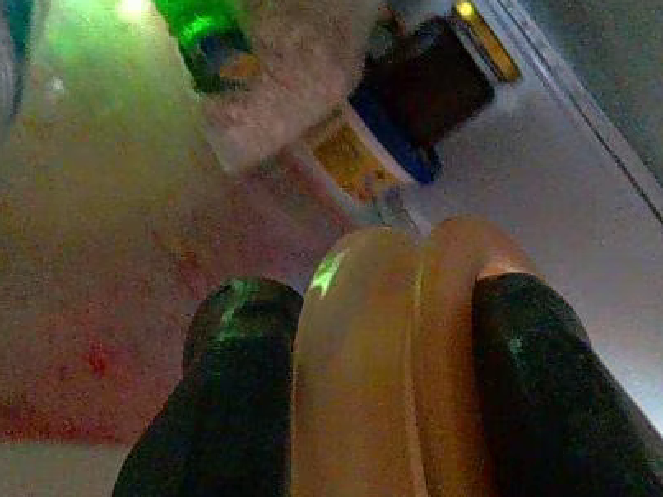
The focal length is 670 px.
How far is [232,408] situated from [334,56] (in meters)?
0.298

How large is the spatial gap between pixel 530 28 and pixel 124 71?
0.310m

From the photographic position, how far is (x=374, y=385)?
7.8 centimetres

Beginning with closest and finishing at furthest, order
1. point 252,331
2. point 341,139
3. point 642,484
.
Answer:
point 642,484, point 252,331, point 341,139

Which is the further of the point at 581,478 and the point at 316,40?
the point at 316,40

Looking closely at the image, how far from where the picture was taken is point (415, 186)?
1.490ft

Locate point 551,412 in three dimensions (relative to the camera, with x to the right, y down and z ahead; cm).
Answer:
(2.2, 1.6, 6.5)

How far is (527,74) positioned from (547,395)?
0.426 metres

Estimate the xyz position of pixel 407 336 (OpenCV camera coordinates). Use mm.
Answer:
(9, 11, 83)

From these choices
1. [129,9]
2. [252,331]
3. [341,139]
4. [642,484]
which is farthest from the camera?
[341,139]

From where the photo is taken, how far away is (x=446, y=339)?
0.084 meters

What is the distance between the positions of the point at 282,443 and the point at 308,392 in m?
0.016

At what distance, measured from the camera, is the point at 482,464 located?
0.071 m

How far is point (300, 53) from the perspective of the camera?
32.4 centimetres

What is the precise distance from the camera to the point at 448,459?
0.071 meters

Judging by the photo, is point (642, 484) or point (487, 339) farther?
point (487, 339)

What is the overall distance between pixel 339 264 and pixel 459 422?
3.4cm

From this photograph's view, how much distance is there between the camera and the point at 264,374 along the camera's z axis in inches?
2.78

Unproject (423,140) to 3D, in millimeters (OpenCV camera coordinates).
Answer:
(62, -73, 455)

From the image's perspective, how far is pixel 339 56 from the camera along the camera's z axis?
0.343 meters

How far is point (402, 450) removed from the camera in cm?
7.2

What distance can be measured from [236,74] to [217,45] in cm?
1.5
